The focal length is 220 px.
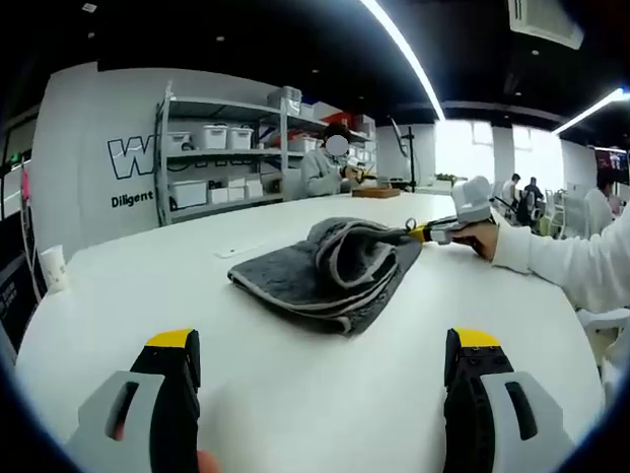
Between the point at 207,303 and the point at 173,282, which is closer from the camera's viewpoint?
the point at 207,303

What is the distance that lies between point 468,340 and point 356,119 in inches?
230.71

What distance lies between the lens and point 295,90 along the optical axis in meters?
2.64

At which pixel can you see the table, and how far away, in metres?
[295, 381], 0.126 metres

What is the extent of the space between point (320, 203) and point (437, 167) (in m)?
5.78

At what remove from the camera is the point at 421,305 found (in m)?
0.20

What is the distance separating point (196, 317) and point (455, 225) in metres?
0.41

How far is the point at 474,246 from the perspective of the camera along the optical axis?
12.69 inches

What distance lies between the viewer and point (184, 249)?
44.3 centimetres

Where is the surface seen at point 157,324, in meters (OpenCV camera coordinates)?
(-0.174, 0.096, 0.174)

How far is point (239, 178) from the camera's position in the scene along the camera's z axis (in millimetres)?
2890

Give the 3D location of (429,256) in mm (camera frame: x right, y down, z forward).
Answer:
(201, 35, 338)

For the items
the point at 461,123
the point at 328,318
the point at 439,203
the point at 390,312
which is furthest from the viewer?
the point at 461,123

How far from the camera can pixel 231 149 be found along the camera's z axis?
202.6 cm

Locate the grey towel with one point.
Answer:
(321, 271)

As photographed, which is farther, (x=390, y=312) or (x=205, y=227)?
(x=205, y=227)

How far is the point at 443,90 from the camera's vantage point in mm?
3194

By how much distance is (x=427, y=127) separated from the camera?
5202 millimetres

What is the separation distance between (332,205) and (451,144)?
5.89m
